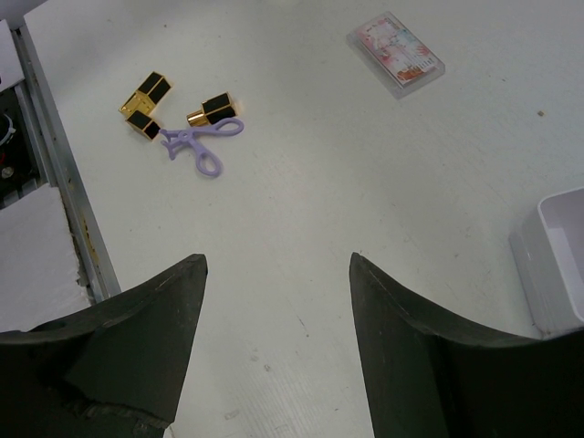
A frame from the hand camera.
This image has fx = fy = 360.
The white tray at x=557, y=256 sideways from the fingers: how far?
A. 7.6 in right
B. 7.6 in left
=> A. 7.6 in right
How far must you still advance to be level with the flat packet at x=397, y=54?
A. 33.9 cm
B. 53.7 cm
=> A. 33.9 cm
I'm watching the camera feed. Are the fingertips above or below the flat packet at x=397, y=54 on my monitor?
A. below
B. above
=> A. below
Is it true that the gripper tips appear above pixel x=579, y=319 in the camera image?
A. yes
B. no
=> A. yes
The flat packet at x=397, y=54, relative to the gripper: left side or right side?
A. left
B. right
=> B. right
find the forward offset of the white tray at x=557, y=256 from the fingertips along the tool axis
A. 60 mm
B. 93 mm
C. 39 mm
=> A. 60 mm
